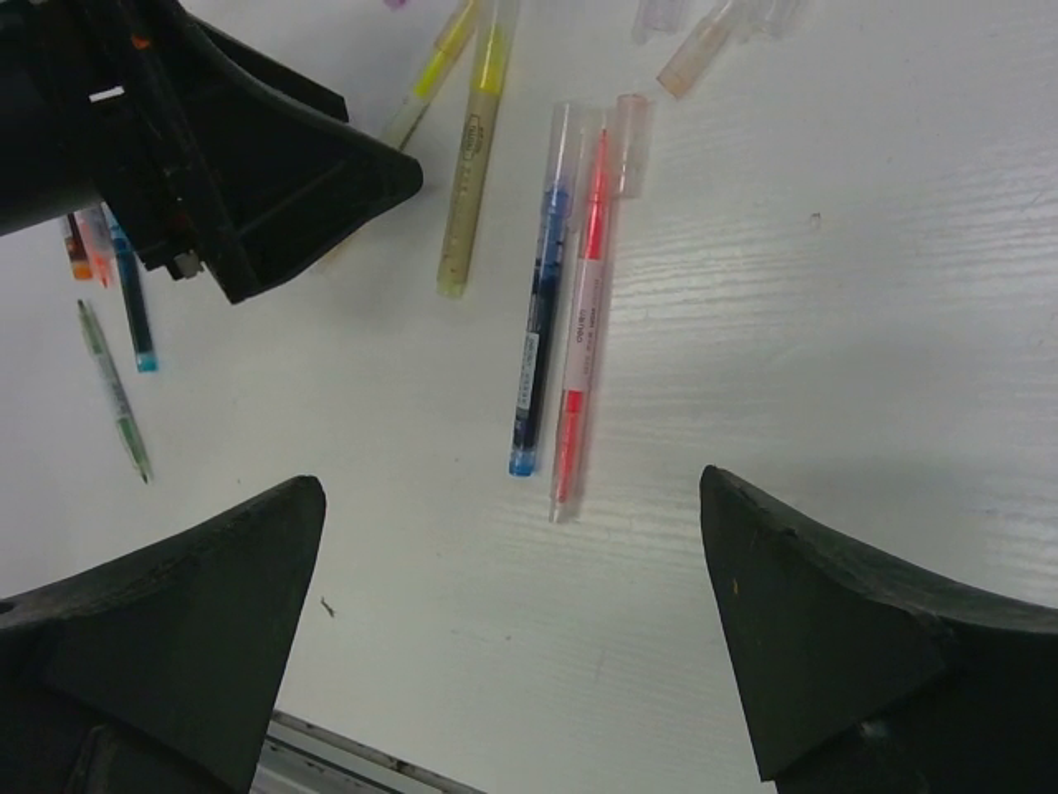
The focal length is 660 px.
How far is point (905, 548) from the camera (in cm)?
19.5
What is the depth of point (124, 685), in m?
0.077
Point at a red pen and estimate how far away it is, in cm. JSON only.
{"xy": [619, 164], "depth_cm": 22.9}
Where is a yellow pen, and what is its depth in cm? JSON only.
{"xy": [453, 37], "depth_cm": 25.8}
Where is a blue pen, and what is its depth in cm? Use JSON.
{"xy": [571, 119], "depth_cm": 23.7}
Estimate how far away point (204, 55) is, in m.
0.172
